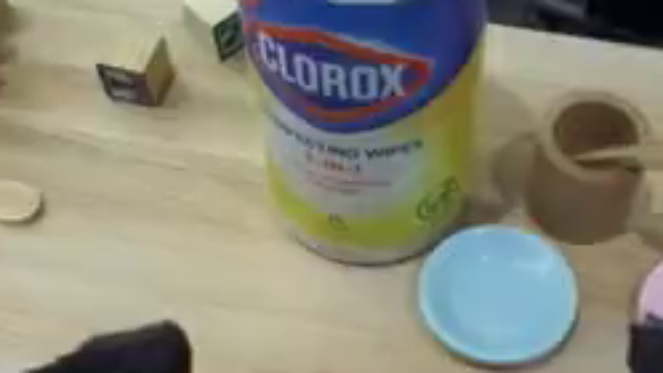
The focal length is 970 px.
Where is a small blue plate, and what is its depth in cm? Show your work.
Position in the image: (501, 297)
Endpoints: (419, 297), (576, 297)
Apparent size = 576 - 419 = 157 px
True size ~ 7.8 cm
Distance = focal length * true size / apparent size = 970 * 7.8 / 157 = 48.2 cm
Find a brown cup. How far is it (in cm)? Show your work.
Position in the image: (584, 195)
Endpoints: (572, 240), (605, 95)
Apparent size = sqrt((605 - 572)**2 + (240 - 95)**2) = 149 px
True size ~ 7.7 cm
Distance = focal length * true size / apparent size = 970 * 7.7 / 149 = 50.1 cm
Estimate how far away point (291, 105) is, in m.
0.412
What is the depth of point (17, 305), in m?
0.496
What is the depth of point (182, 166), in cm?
54.2
